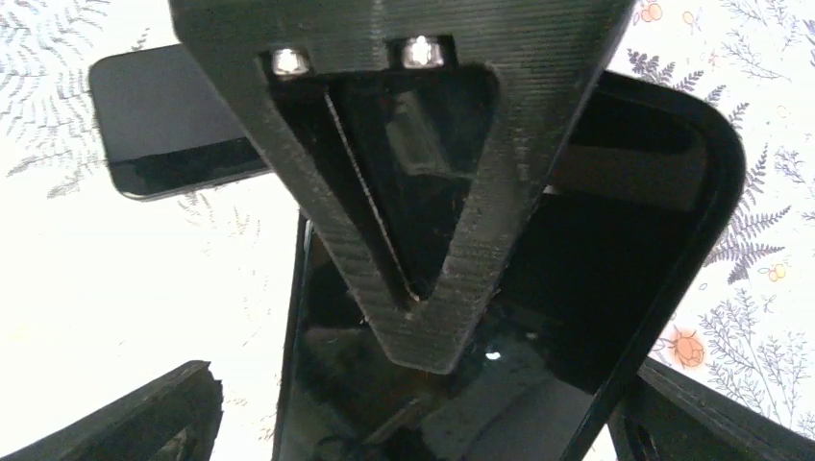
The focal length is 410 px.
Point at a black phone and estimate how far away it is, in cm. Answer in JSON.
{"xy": [179, 149], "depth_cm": 19.5}
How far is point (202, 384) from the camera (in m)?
0.089
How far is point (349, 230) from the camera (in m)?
0.075
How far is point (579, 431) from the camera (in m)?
0.091
